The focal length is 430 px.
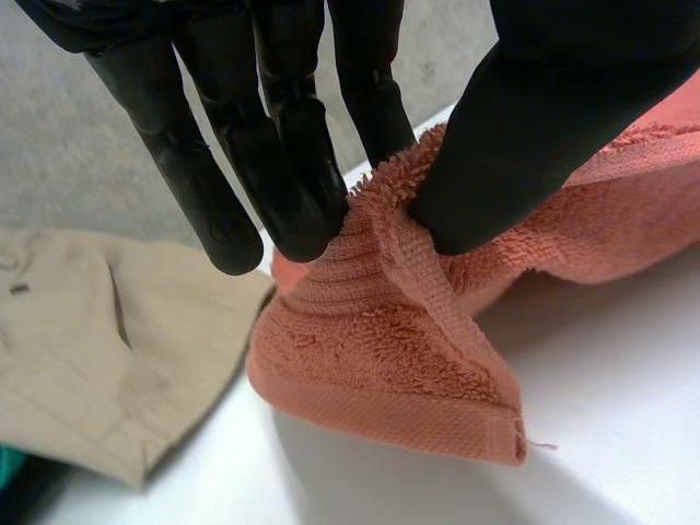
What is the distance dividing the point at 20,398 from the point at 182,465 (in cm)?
10.8

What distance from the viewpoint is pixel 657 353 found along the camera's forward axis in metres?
0.17

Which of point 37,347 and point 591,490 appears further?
point 37,347

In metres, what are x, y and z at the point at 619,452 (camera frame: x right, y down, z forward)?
(0.094, 0.065, 0.149)

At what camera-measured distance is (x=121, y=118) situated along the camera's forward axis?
57.4cm

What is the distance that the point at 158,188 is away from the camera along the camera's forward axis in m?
0.61

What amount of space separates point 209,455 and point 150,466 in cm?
3.3

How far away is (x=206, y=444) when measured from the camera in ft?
0.87

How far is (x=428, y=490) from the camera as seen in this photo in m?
0.17

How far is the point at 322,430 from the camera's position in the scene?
0.742ft

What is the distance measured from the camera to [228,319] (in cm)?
31.5

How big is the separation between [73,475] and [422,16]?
75.2cm

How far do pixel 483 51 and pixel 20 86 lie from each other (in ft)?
2.30

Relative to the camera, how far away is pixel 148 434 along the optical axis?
0.842ft

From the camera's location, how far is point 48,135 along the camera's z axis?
548 millimetres

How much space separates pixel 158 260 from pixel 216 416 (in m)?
0.17

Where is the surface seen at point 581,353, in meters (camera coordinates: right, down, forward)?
(0.101, 0.039, 0.188)

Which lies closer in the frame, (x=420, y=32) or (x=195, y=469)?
(x=195, y=469)

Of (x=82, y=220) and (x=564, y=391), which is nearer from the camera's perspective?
(x=564, y=391)

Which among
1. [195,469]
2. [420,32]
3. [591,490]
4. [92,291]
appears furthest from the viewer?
[420,32]

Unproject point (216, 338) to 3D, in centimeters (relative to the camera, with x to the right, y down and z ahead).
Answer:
(-9.8, 5.2, 31.0)

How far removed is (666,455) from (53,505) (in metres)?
0.34

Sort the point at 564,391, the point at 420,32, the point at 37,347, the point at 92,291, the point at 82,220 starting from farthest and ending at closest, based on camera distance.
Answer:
the point at 420,32 → the point at 82,220 → the point at 92,291 → the point at 37,347 → the point at 564,391
